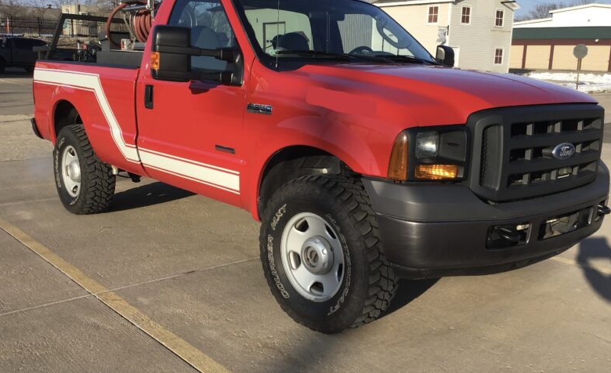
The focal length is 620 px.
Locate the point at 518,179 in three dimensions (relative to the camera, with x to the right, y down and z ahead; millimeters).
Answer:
(1164, -36, 3344)

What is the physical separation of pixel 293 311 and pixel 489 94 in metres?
1.68

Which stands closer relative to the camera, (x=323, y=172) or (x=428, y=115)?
(x=428, y=115)

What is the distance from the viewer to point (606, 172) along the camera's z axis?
403 cm

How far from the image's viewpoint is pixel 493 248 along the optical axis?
316 centimetres

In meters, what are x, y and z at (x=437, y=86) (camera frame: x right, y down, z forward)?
(0.72, -0.54, 3.34)

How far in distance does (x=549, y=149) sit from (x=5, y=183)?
6212mm

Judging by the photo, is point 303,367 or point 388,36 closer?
point 303,367

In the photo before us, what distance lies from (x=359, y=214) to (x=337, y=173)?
50 centimetres

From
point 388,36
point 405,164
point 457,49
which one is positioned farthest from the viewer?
point 457,49

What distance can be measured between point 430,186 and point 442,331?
3.48ft

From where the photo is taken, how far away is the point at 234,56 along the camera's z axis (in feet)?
13.3

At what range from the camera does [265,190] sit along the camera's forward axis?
4.02 m

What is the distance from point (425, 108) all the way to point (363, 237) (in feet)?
2.42

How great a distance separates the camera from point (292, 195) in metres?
3.56

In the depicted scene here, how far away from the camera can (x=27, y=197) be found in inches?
262

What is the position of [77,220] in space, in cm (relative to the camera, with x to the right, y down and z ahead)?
(-215, 32, 583)

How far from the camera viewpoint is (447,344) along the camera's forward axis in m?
3.51

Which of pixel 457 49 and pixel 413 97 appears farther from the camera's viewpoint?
pixel 457 49

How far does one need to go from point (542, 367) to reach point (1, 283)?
137 inches

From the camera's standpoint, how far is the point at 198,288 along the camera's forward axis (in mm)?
4223

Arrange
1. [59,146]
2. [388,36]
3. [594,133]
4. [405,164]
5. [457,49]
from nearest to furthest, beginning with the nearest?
[405,164]
[594,133]
[388,36]
[59,146]
[457,49]

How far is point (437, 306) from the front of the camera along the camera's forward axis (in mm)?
4062
